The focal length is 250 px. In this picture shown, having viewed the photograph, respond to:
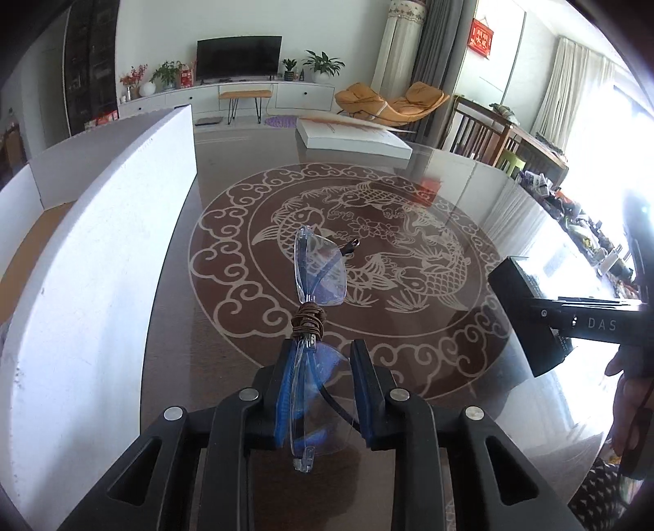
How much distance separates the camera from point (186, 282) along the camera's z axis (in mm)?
195

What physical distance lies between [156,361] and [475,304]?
0.964 ft

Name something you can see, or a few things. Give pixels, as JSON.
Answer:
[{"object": "open cardboard box", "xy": [102, 261]}, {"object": "dark television", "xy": [239, 56]}, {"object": "orange lounge chair", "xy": [392, 104]}]

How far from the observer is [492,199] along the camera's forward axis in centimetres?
43.5

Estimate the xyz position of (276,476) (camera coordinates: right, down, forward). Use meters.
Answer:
(-0.026, 0.116, 0.117)

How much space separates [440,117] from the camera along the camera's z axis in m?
1.871

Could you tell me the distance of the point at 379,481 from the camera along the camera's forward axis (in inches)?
4.75

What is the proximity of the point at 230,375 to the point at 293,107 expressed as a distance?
111.04 inches

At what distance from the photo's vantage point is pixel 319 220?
0.892 feet

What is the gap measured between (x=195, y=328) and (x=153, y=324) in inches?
1.49

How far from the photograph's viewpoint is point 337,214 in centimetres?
28.6

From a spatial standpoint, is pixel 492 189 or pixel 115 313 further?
pixel 492 189

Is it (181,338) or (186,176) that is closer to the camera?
(181,338)

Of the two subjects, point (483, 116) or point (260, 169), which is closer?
point (260, 169)

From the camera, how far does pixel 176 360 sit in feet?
0.499

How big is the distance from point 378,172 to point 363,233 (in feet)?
0.588

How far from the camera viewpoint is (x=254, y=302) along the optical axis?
0.194m

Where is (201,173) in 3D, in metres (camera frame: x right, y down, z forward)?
(-0.174, -0.162, 0.315)
